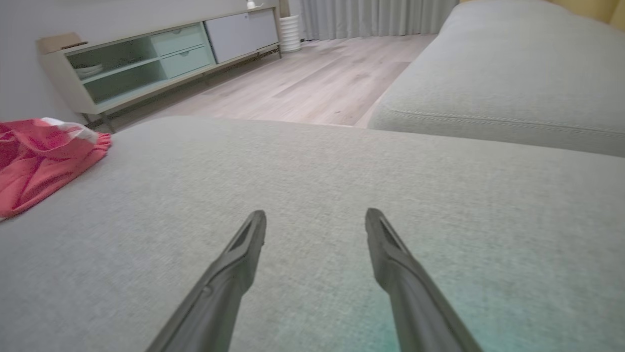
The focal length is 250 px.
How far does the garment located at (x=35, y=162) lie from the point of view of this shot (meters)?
It's about 0.274 meters away.
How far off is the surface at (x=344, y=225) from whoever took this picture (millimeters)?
It's roughly 156 millimeters from the lens.
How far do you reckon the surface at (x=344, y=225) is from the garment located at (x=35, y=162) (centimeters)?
Around 36.6 centimeters, point to point.
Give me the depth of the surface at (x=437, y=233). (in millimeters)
Its depth is about 141 millimeters.
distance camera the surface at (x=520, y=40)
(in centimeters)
Roughly 57.3 centimeters from the viewpoint.
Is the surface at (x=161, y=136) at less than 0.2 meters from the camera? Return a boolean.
false
